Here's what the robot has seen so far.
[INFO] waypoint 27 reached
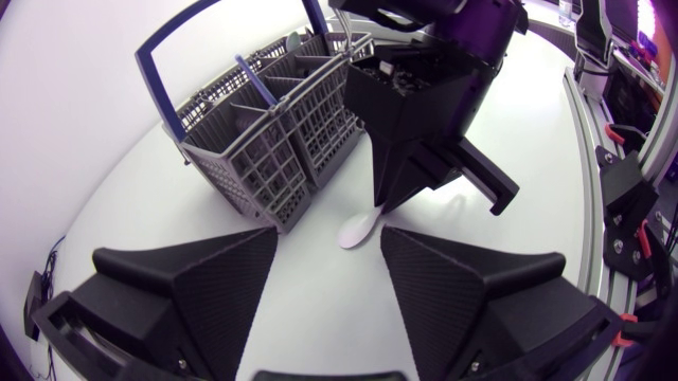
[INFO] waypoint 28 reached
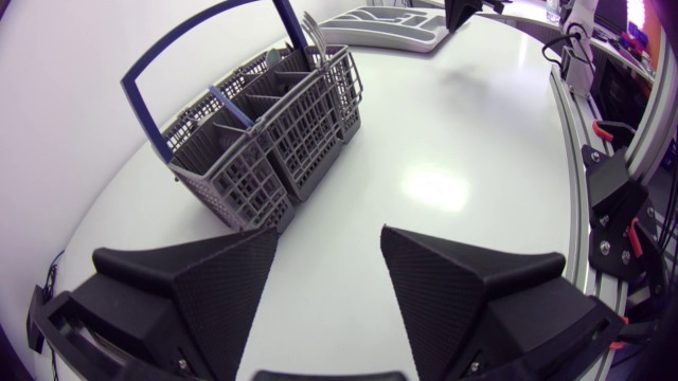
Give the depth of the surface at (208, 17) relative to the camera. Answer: 6.6 inches
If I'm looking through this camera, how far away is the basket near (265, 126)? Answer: 7.2 inches
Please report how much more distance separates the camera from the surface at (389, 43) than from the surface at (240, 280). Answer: 16.7 inches
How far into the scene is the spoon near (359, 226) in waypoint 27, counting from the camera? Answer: 8.7 inches
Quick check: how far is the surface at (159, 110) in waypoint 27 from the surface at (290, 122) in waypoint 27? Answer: 4.4 inches
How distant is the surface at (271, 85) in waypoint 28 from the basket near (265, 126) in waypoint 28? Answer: 4.3 inches
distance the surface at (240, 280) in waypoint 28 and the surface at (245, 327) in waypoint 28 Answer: 0.8 inches
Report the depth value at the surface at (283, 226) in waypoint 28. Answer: 9.7 inches
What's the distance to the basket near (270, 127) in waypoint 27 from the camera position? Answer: 6.6 inches
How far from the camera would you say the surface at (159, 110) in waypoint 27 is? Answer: 6.1 inches
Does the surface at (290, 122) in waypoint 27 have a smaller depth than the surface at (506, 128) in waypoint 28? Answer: Yes
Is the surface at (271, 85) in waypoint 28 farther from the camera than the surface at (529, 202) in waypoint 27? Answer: Yes
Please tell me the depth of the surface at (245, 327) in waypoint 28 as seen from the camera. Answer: 2.7 inches
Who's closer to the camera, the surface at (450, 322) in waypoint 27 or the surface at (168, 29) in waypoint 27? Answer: The surface at (450, 322) in waypoint 27
